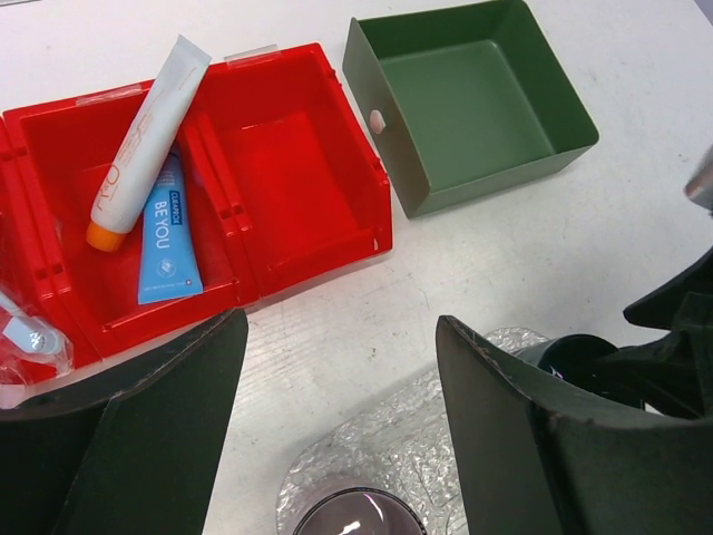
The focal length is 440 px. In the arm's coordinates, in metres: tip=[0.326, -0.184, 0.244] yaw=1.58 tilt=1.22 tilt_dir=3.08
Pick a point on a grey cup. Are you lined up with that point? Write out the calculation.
Grey cup: at (354, 519)
Where the gripper would land, going straight down: (296, 380)
Gap right in the image ≈ 0.037 m
Gap up in the image ≈ -0.090 m
Image right, in the arm's axes = (cos(yaw), sin(yaw)) = (cos(1.58), sin(1.58)) = (-0.009, 1.000)
Image up, in the arm's axes = (-sin(yaw), cos(yaw)) = (-1.000, -0.009)
Move = gap right * image right + gap up * image up = 0.037 * (-0.009, 1.000) + (-0.090) * (-1.000, -0.009) = (0.090, 0.038) m
Target = tip + move = (0.326, -0.184) + (0.090, 0.038) = (0.416, -0.146) m
Length of the move = sqrt(0.090^2 + 0.038^2) = 0.098 m
Lined up (within 0.02 m)? 0.098 >= 0.02, so no
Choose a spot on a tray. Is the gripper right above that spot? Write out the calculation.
Tray: at (412, 447)
Where the gripper would land, going straight down: (296, 380)
Gap right in the image ≈ 0.099 m
Gap up in the image ≈ -0.051 m
Image right, in the arm's axes = (cos(yaw), sin(yaw)) = (cos(1.58), sin(1.58)) = (-0.009, 1.000)
Image up, in the arm's axes = (-sin(yaw), cos(yaw)) = (-1.000, -0.009)
Move = gap right * image right + gap up * image up = 0.099 * (-0.009, 1.000) + (-0.051) * (-1.000, -0.009) = (0.050, 0.099) m
Target = tip + move = (0.326, -0.184) + (0.050, 0.099) = (0.376, -0.085) m
Length of the move = sqrt(0.050^2 + 0.099^2) = 0.111 m
Lined up (within 0.02 m)? 0.111 >= 0.02, so no
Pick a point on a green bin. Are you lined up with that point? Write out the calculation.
Green bin: at (479, 100)
Where the gripper would land, going straight down: (296, 380)
Gap right in the image ≈ 0.181 m
Gap up in the image ≈ 0.301 m
Image right, in the arm's axes = (cos(yaw), sin(yaw)) = (cos(1.58), sin(1.58)) = (-0.009, 1.000)
Image up, in the arm's axes = (-sin(yaw), cos(yaw)) = (-1.000, -0.009)
Move = gap right * image right + gap up * image up = 0.181 * (-0.009, 1.000) + 0.301 * (-1.000, -0.009) = (-0.303, 0.178) m
Target = tip + move = (0.326, -0.184) + (-0.303, 0.178) = (0.023, -0.006) m
Length of the move = sqrt((-0.303)^2 + 0.178^2) = 0.351 m
Lined up (within 0.02 m)? 0.351 >= 0.02, so no
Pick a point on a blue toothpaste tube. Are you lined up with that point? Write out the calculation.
Blue toothpaste tube: at (171, 239)
Where the gripper would land, going straight down: (296, 380)
Gap right in the image ≈ -0.103 m
Gap up in the image ≈ 0.098 m
Image right, in the arm's axes = (cos(yaw), sin(yaw)) = (cos(1.58), sin(1.58)) = (-0.009, 1.000)
Image up, in the arm's axes = (-sin(yaw), cos(yaw)) = (-1.000, -0.009)
Move = gap right * image right + gap up * image up = -0.103 * (-0.009, 1.000) + 0.098 * (-1.000, -0.009) = (-0.097, -0.104) m
Target = tip + move = (0.326, -0.184) + (-0.097, -0.104) = (0.229, -0.288) m
Length of the move = sqrt((-0.097)^2 + (-0.104)^2) = 0.142 m
Lined up (within 0.02 m)? 0.142 >= 0.02, so no
